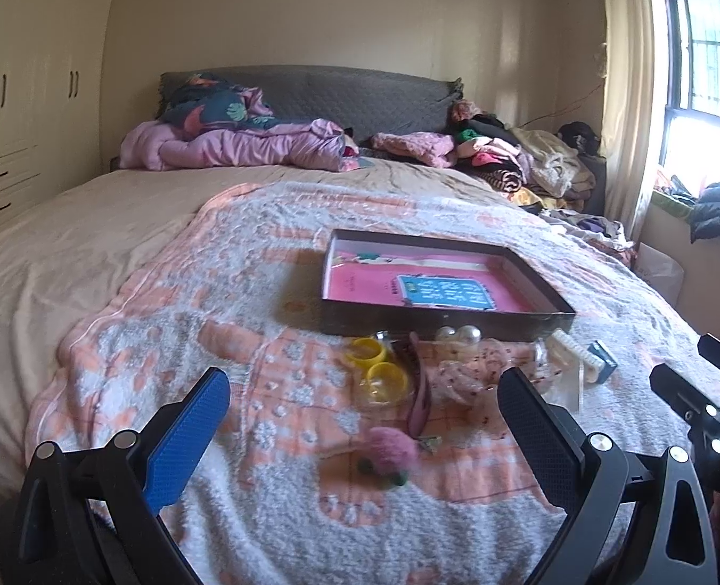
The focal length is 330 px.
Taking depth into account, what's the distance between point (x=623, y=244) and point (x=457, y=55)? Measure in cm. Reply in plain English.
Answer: Taking depth into account, point (x=623, y=244) and point (x=457, y=55) are 181.8 cm apart.
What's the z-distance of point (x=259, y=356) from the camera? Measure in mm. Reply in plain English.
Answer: Point (x=259, y=356) lies at roughly 279 mm from the camera.
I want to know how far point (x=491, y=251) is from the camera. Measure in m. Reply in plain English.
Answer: The range from the camera to point (x=491, y=251) is 0.527 m.
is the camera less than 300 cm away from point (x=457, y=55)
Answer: Yes
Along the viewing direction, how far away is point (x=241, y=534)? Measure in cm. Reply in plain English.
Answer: Seen from the camera, point (x=241, y=534) lies at a depth of 15.5 cm.
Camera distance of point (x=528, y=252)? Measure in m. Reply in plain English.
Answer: Measured from the camera, point (x=528, y=252) is 0.625 m away.
